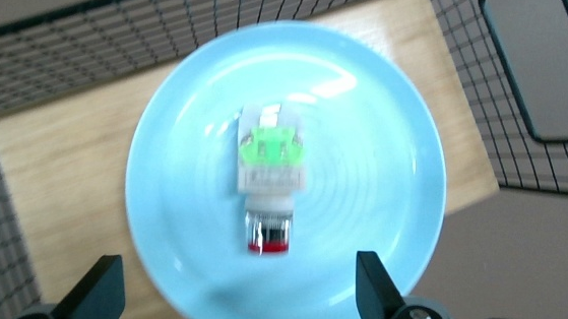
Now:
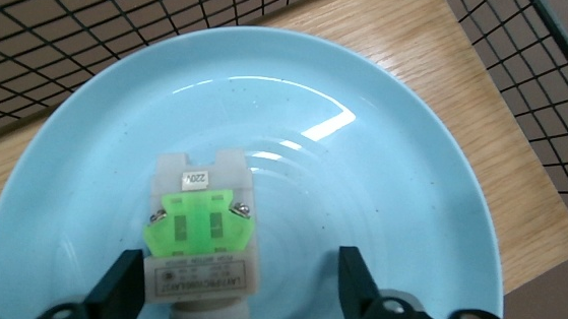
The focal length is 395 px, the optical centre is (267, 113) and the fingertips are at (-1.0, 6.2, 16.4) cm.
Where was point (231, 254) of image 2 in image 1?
[292, 166]
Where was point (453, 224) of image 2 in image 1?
[421, 168]
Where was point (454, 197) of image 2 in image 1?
[424, 151]
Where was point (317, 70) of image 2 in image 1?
[347, 57]
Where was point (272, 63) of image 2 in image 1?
[316, 50]
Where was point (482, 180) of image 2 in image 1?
[443, 143]
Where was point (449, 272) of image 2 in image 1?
[414, 198]
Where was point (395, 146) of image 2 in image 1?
[391, 114]
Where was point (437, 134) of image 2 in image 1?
[420, 109]
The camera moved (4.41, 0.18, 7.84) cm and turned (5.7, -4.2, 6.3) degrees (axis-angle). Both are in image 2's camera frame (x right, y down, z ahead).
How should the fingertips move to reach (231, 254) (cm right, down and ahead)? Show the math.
Same point in image 1: (292, 166)
Lens distortion: small
Without the rotation = (292, 166) rotated by (-5.7, 4.2, -6.3) degrees = (330, 202)
Disparity in x = 330 − 231 = 99 px
Pixels from centre = 330 − 267 = 63 px
Depth = (focal length × move right − pixels from centre × move ahead) / disparity = (395 × 4.41 − 63 × 7.84) / 99 = (1741.95 − 493.92) / 99 = 1248.03 / 99 = 12.6 cm
Right of the camera = (x − centre x) × depth / focal length = (231 − 267) × 12.6 / 395 = -1.1 cm
Down from the camera = (y − centre y) × depth / focal length = (254 − 113) × 12.6 / 395 = 4.5 cm
Offset = (right, down, depth) − fingertips = (-1.1, 4.5, 12.6) − (-1.0, 6.2, 16.4) = (-0.1, -1.7, -3.8) cm
Between the fingers? no
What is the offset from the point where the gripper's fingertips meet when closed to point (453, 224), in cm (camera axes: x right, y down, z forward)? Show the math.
Same point in image 1: (421, 168)
Lens distortion: small
Without the rotation = (421, 168) rotated by (-5.7, 4.2, -6.3) degrees = (466, 191)
Disparity in y = 191 − 224 = -33 px
Pixels from centre = 191 − 113 = 78 px
Depth = (focal length × move down − pixels from centre × move ahead) / disparity = (395 × 0.18 − 78 × 7.84) / (-33) = (71.1 − 611.52) / (-33) = -540.42 / (-33) = 16.4 cm
Right of the camera = (x − centre x) × depth / focal length = (453 − 267) × 16.4 / 395 = 7.7 cm
Down from the camera = (y − centre y) × depth / focal length = (224 − 113) × 16.4 / 395 = 4.6 cm
Offset = (right, down, depth) − fingertips = (7.7, 4.6, 16.4) − (-1.0, 6.2, 16.4) = (8.7, -1.6, 0.0) cm
Between the fingers? no
